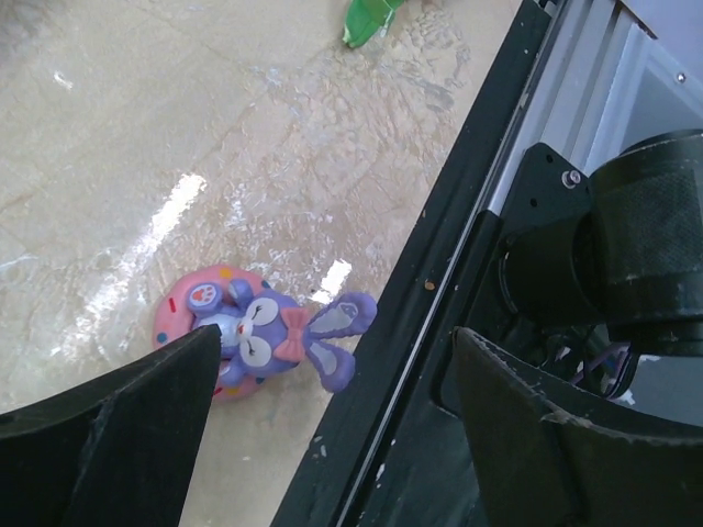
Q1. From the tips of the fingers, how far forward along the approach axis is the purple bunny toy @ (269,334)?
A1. approx. 15mm

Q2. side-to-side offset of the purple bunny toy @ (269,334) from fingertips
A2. left: 28mm

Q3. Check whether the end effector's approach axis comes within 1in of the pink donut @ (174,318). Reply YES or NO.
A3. NO

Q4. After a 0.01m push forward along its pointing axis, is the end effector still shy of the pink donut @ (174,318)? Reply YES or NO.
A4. YES

